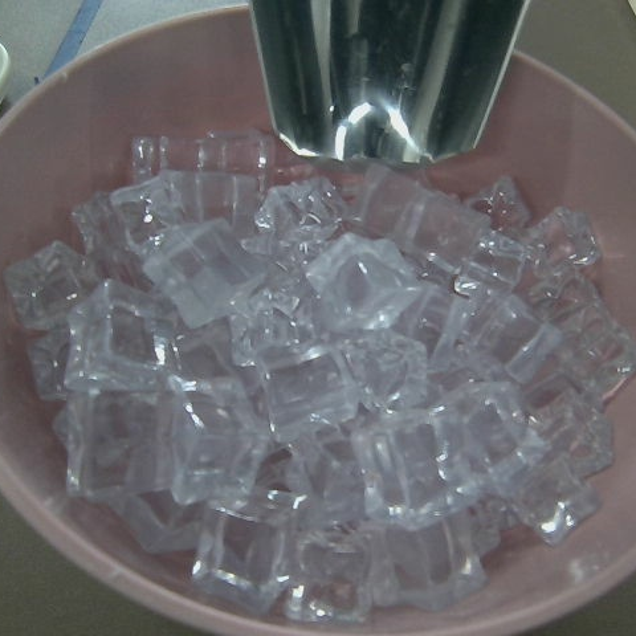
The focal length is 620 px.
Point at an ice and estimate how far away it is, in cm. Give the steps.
Position in the image: (45, 284)
Endpoints: (15, 306), (89, 265)
Size in the image = √((89 − 15)² + (306 − 265)²) = 85 px
Real size ≈ 2.2 cm
Depth = focal length × real size ÷ size in the image = 620 × 2.2 ÷ 85 = 16.0 cm
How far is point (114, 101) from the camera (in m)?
0.196
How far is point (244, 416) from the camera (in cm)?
15.9
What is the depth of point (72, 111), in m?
0.185
